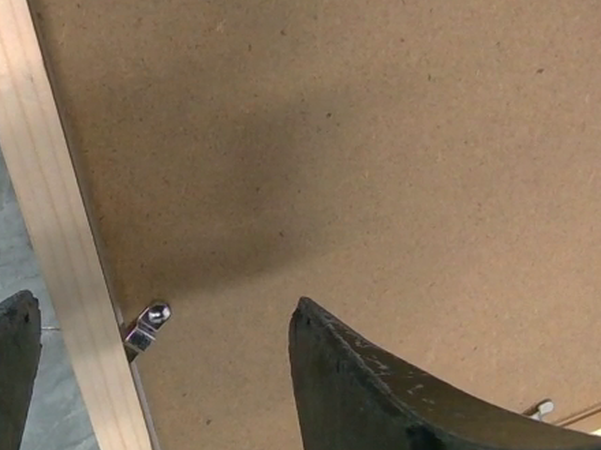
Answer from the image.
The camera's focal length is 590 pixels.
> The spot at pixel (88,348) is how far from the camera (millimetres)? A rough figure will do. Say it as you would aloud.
one hundred fifty-four millimetres
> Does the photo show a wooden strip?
yes
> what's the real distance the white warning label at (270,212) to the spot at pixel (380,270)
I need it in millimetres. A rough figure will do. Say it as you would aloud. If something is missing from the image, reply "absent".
absent
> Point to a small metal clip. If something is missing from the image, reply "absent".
(148,326)
